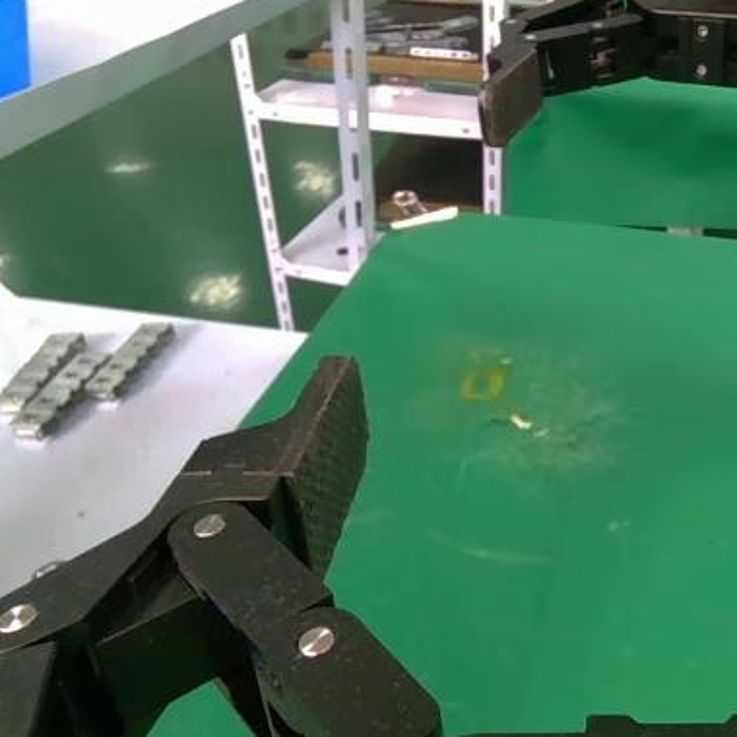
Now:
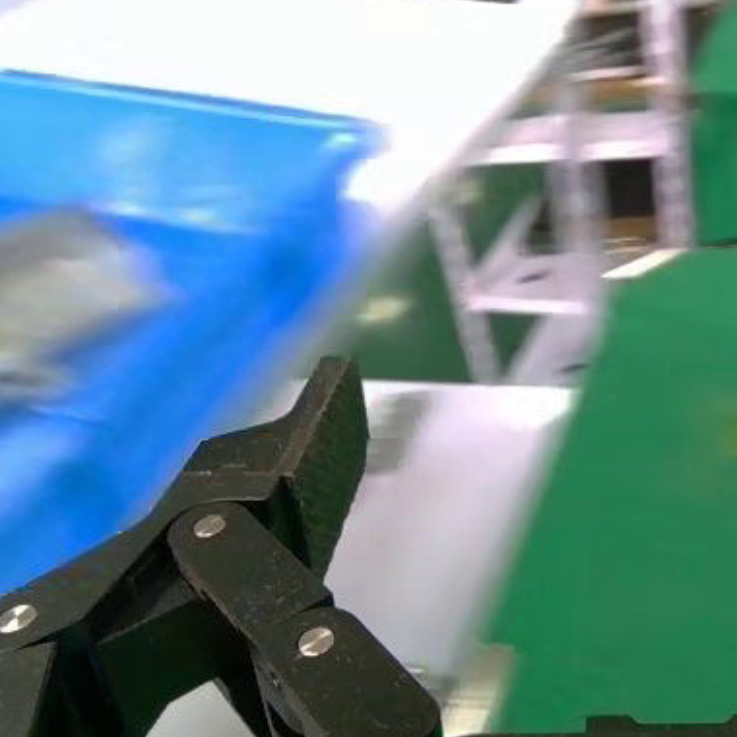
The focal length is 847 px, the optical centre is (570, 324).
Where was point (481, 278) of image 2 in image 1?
[291, 245]
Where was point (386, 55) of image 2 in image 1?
out of view
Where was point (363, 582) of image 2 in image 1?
[68, 507]
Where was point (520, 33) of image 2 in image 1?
out of view
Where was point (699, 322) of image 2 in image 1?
[462, 276]
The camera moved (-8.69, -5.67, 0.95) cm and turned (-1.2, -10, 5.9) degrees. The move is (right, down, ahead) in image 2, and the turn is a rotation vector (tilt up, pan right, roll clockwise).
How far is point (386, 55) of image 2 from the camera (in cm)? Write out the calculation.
Same point in image 1: out of view, so can't triangulate
Estimated depth: about 63.6 cm
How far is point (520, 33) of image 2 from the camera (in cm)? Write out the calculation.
Same point in image 1: out of view, so can't triangulate
Estimated depth: about 65.4 cm
